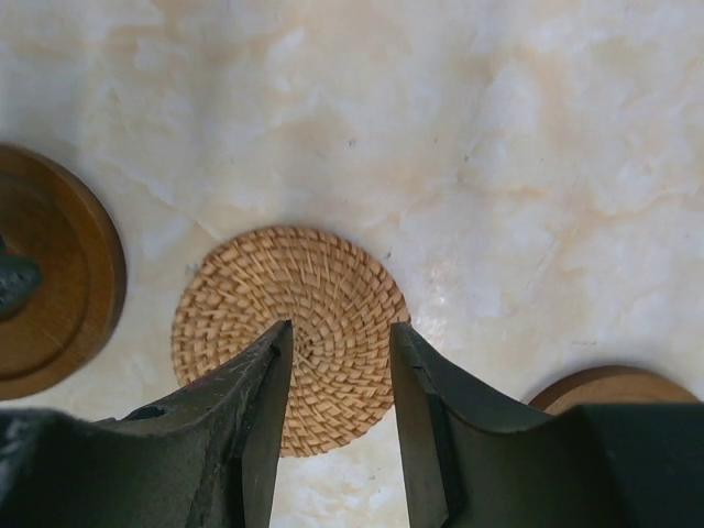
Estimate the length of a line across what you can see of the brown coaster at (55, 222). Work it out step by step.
Actual span ≈ 8.8 cm
Opposite edges: (62, 168), (62, 378)
Span in pixels = 378 − 168 = 210 px
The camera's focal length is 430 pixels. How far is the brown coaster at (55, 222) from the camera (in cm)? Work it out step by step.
Depth = focal length × actual span ÷ span in pixels = 430 × 8.8 ÷ 210 = 18.0 cm
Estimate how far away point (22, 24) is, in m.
0.169
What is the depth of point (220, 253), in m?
0.184
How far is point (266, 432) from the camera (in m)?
0.098
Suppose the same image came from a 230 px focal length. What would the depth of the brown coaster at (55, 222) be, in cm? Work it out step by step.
Depth = focal length × actual span ÷ span in pixels = 230 × 8.8 ÷ 210 = 9.6 cm
